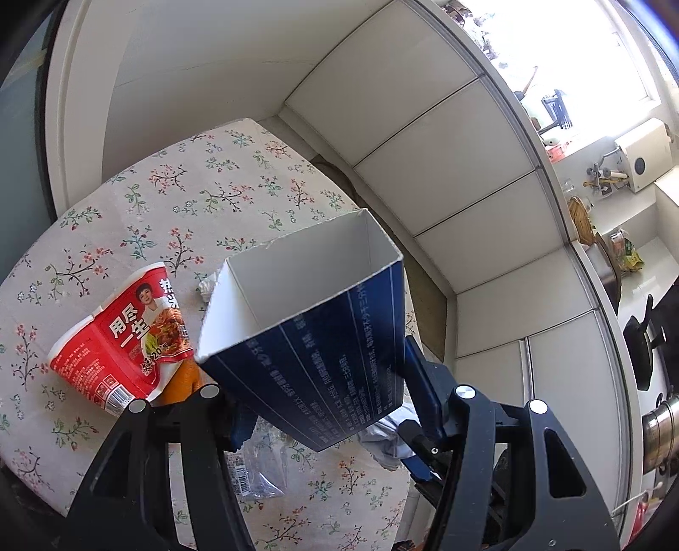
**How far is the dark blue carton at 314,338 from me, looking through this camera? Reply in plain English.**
From where the picture was taken, the dark blue carton at 314,338 is about 2.9 inches away.

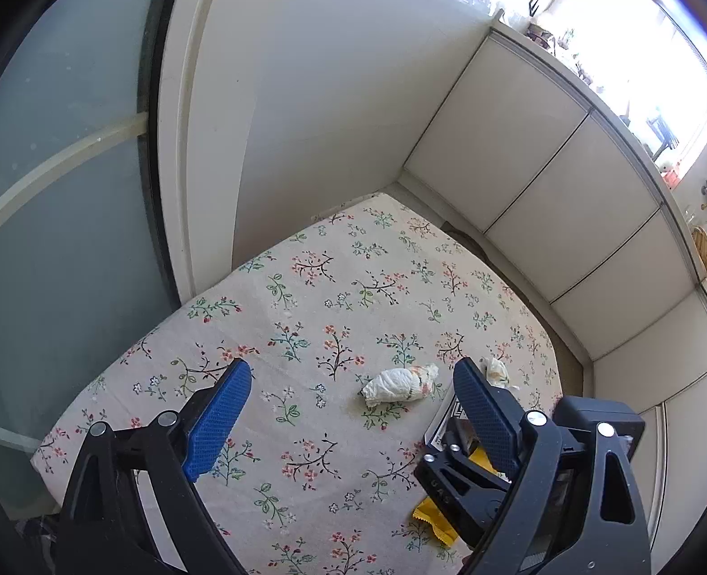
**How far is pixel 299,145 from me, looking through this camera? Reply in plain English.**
From where the picture was taken, pixel 299,145 is about 16.8 inches away.

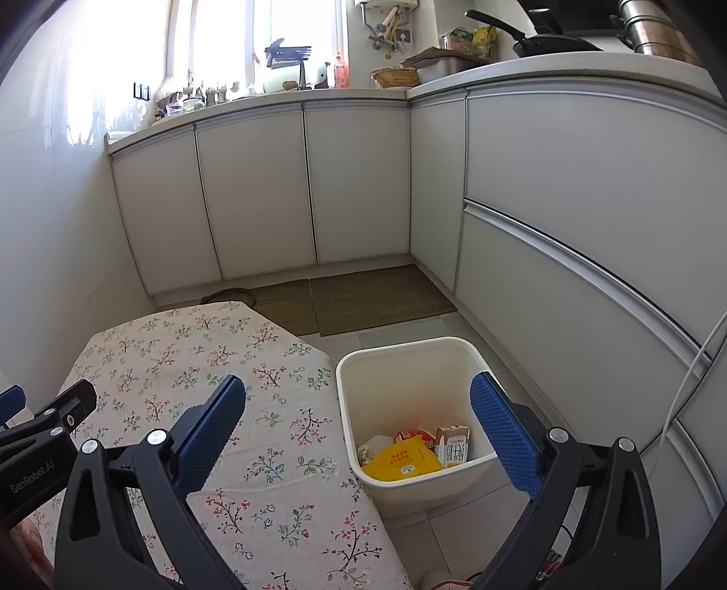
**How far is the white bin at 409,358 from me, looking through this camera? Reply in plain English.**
From where the picture was taken, the white bin at 409,358 is about 17.5 inches away.

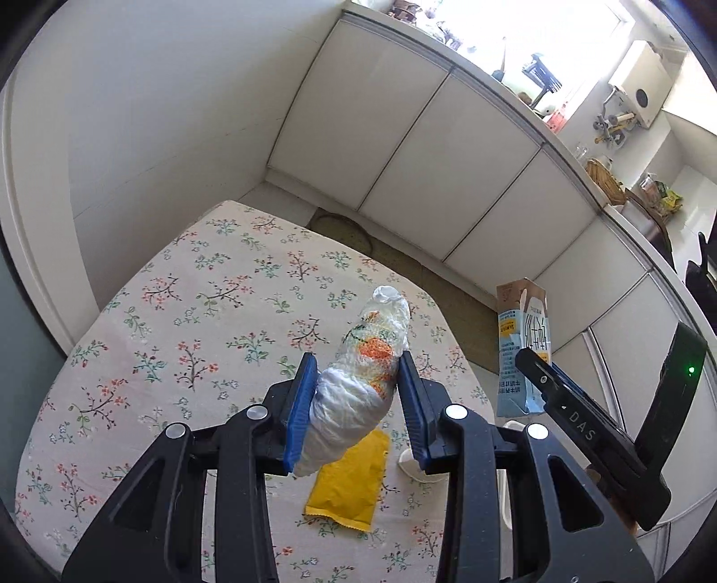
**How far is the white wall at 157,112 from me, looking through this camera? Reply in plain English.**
From where the picture was taken, the white wall at 157,112 is about 10.8 inches away.

